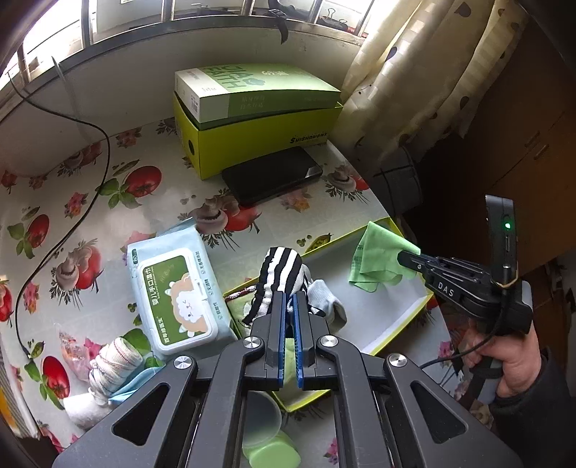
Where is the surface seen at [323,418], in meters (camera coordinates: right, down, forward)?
(0.048, 0.229, 0.216)

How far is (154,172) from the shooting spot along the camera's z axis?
0.310m

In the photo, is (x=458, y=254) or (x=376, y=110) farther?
(x=458, y=254)

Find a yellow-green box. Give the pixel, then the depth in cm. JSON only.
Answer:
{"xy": [259, 140], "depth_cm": 32.3}

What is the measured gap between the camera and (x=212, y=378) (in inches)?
2.40

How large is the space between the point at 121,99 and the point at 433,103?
2.097 ft

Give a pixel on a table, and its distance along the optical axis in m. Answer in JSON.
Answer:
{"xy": [108, 223], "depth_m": 0.254}

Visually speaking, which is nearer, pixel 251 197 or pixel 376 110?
pixel 251 197

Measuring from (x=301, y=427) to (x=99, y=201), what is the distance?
448 millimetres

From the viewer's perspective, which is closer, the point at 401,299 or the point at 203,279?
the point at 203,279

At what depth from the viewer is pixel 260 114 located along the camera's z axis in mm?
273

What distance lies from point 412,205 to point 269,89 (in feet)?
2.207

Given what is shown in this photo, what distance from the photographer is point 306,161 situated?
0.379 meters

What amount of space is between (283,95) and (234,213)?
0.610ft

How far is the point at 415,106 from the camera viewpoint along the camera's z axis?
0.360m

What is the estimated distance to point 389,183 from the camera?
0.650m

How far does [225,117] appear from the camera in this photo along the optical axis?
0.798 ft

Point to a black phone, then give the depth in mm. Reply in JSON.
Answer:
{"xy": [272, 175], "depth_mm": 347}

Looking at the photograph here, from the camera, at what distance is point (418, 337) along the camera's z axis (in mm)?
294

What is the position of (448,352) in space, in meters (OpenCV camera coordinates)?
(0.303, 0.207, 0.292)

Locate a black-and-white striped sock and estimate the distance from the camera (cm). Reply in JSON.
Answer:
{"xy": [283, 270], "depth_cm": 14.1}
